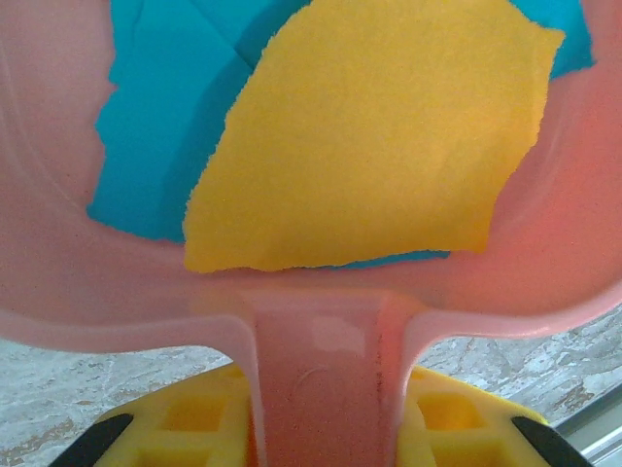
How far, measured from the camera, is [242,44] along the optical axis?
79 mm

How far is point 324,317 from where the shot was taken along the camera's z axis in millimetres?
66

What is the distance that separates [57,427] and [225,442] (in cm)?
12.1

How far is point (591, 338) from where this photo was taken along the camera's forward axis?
0.162 m

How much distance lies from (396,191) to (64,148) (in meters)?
0.073

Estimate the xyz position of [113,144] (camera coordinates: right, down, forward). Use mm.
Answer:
(-45, -20, 84)

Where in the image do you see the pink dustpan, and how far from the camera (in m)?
[544, 253], 0.081 m

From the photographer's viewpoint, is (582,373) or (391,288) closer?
(391,288)

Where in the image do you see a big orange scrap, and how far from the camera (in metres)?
(369,136), 0.082 metres

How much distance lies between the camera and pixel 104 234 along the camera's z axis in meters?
0.084

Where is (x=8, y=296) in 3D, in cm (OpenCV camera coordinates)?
(-4.9, 1.0, 6.0)

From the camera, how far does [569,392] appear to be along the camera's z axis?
0.178 metres

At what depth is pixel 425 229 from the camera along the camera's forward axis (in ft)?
0.284

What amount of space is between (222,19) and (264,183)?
0.034 meters

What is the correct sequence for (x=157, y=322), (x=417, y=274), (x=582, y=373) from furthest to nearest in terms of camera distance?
(x=582, y=373), (x=417, y=274), (x=157, y=322)

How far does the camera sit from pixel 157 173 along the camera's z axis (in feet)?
0.278

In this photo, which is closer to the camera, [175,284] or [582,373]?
[175,284]

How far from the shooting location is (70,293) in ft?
0.217

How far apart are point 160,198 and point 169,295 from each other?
0.025 metres
